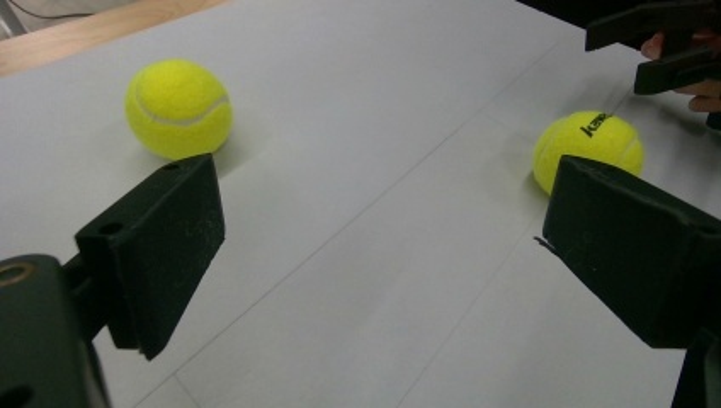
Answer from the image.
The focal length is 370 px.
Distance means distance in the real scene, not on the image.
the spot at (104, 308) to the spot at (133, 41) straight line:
14.4 inches
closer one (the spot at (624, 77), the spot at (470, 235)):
The spot at (470, 235)
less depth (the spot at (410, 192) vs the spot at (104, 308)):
The spot at (104, 308)
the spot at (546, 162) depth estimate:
10.0 inches
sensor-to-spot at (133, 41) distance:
13.5 inches
